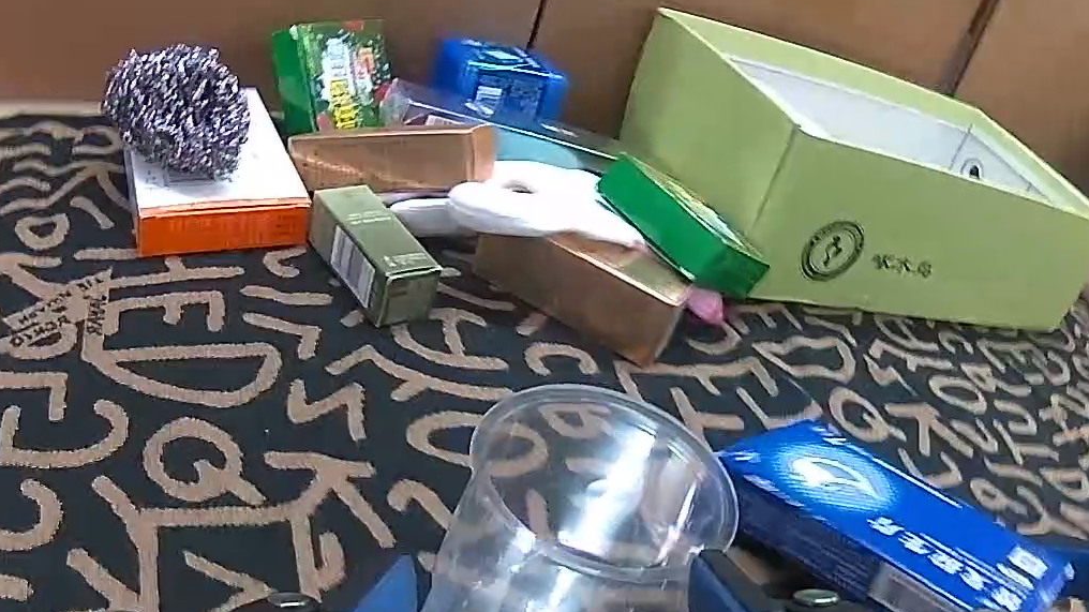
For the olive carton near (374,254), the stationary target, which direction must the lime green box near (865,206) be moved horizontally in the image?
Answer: left
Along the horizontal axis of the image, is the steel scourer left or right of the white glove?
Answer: left
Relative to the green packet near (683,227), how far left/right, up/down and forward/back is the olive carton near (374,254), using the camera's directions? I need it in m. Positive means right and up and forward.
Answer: (-0.109, -0.015, -0.031)
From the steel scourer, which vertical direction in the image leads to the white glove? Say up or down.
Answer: down
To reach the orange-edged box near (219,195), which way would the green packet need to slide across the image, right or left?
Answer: left
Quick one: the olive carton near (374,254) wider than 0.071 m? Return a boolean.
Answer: False
